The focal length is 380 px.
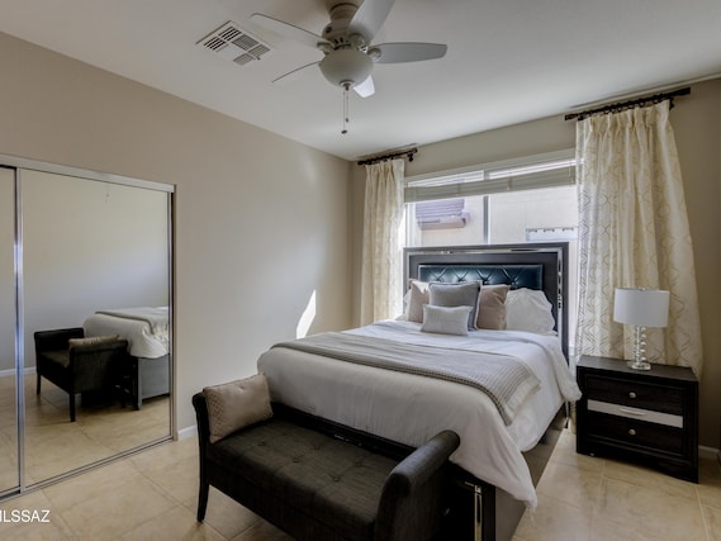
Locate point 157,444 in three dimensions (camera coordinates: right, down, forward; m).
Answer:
(-1.62, 1.38, 2.92)

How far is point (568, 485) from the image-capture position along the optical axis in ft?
8.05

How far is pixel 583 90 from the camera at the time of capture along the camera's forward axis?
2997 millimetres

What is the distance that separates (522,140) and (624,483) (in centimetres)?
287

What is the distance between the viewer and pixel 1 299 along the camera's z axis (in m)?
2.22

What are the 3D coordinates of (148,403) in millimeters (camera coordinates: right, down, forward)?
(-1708, 1072, 2949)

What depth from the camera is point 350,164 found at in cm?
489

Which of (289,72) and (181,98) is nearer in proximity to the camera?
(289,72)

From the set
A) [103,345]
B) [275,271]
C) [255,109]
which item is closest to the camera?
[103,345]

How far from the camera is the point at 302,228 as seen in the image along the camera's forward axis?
419cm

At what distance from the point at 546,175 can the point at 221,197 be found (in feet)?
9.83

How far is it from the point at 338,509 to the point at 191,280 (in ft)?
7.47

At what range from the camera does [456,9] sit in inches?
79.9

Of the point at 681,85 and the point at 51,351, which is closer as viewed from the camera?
the point at 51,351

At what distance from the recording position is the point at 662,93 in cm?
298

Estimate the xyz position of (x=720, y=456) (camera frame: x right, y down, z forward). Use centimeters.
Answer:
(252, 131, 275)

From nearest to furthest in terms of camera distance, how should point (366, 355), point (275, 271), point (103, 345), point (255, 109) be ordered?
point (366, 355) → point (103, 345) → point (255, 109) → point (275, 271)

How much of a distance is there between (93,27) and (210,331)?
2.27 metres

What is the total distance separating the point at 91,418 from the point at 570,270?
162 inches

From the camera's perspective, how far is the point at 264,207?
3.73 meters

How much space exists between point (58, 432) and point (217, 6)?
9.46 feet

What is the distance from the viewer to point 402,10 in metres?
2.03

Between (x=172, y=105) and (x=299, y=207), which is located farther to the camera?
(x=299, y=207)
